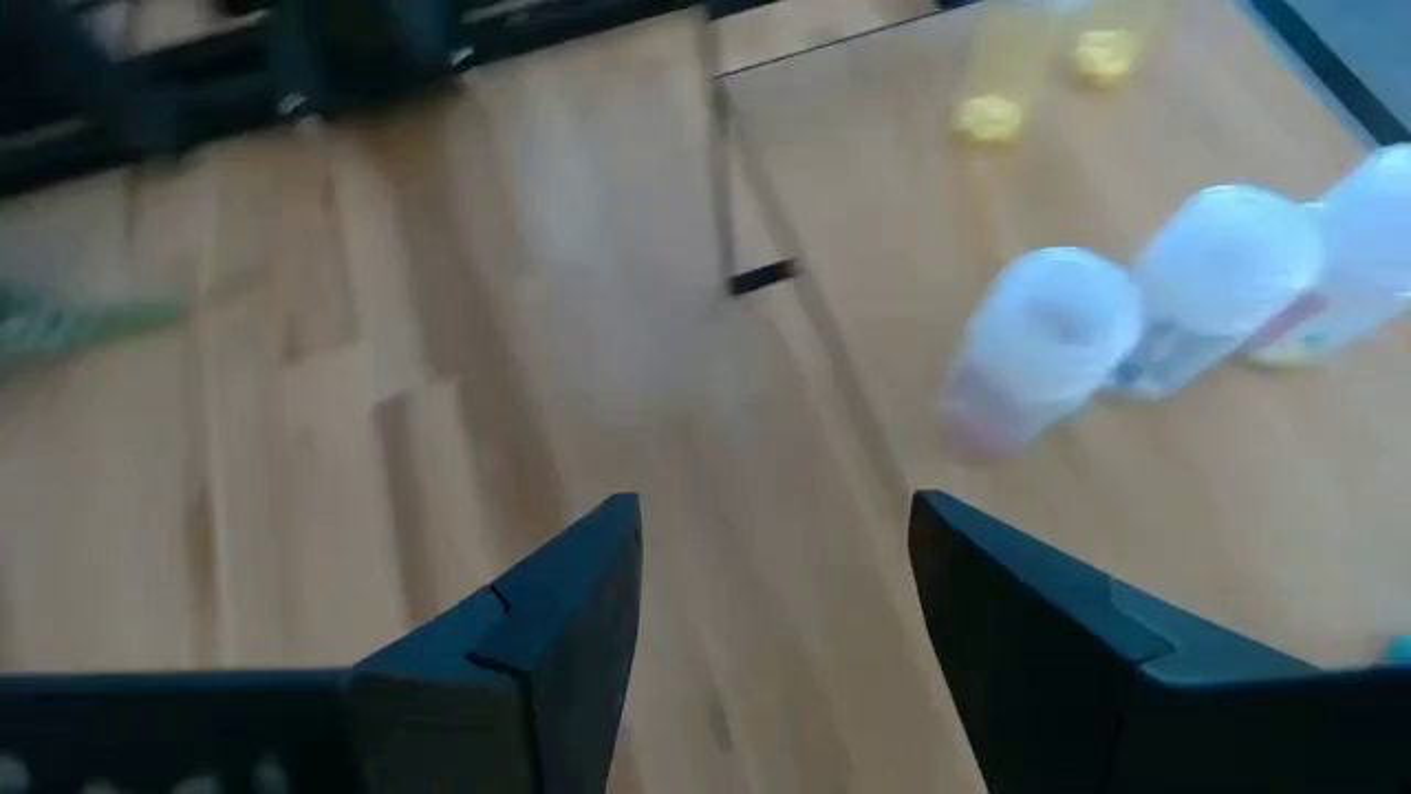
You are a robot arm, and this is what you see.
Turning the picture 90 degrees anticlockwise into portrait, which half would hold the white-capped bottle located at (1359,296), the bottom or top?
top
For a loop over y counting down from height-1 in top-left-origin pixel coordinates, which is reached first, the yellowish bottle located at (1002,65) or the white-capped bottle located at (1359,296)?
the white-capped bottle
To find the white-capped bottle located at (1359,296) in the image after spotting the yellowish bottle located at (1002,65), should I look right or left?
right
If a detector's box for the white cap located at (1231,261) landed squarely on the yellowish bottle located at (1002,65), is the box displaced to the left or right of where it belongs?
left
If this photo were flipped left-to-right, on which side would the white cap located at (1231,261) appear, left or right?
left
